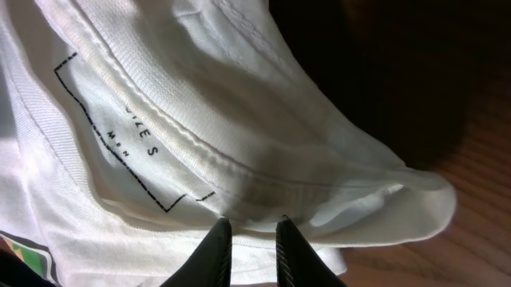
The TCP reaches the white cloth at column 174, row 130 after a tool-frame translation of 0.037 metres to the left, 0.026 metres up and 0.041 metres forward.
